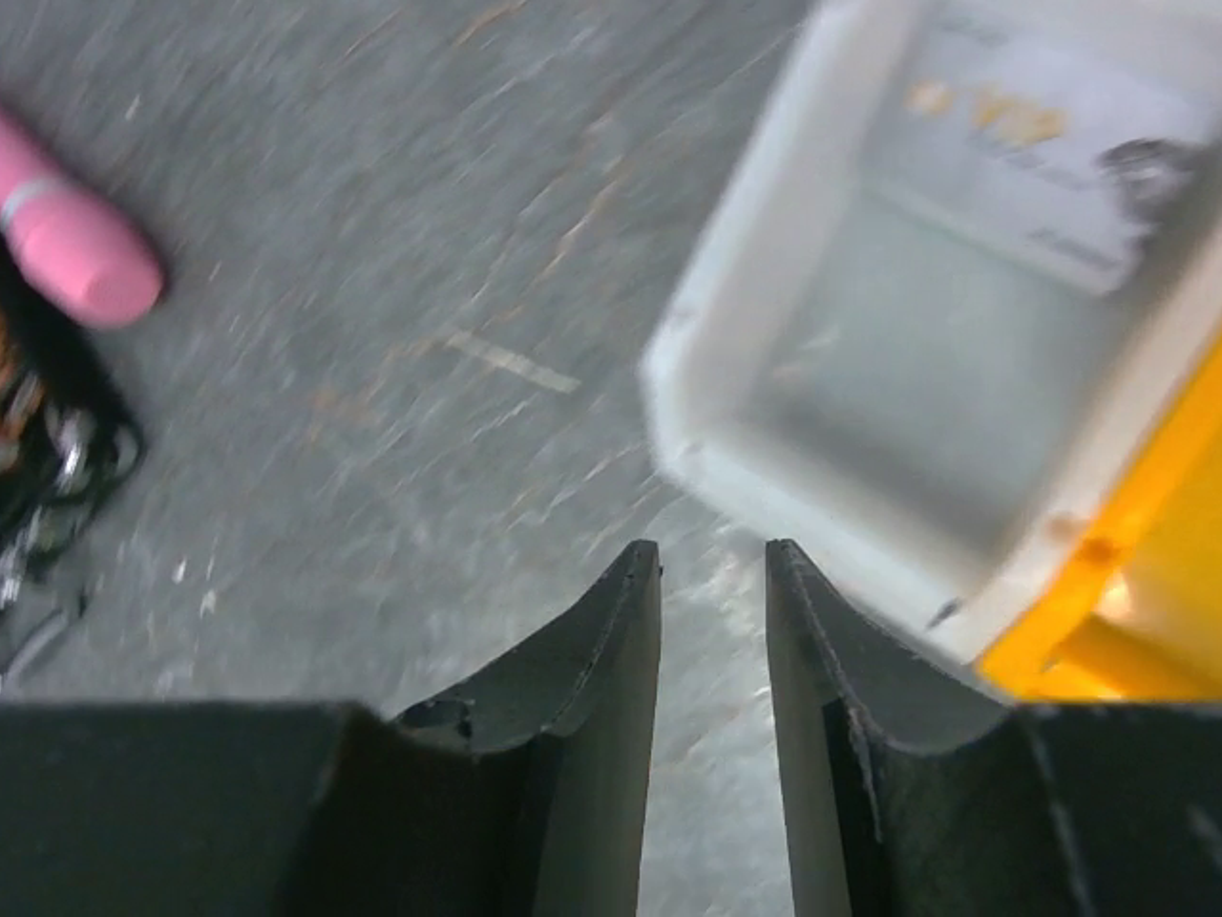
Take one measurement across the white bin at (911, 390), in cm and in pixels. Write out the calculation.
True size ≈ 12.0 cm
Edges: (782, 75), (1200, 355)
Size in the image = √((1200 − 782)² + (355 − 75)²) = 503 px
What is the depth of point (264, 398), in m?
0.391
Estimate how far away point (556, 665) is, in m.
0.087
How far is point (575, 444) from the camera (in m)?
0.331
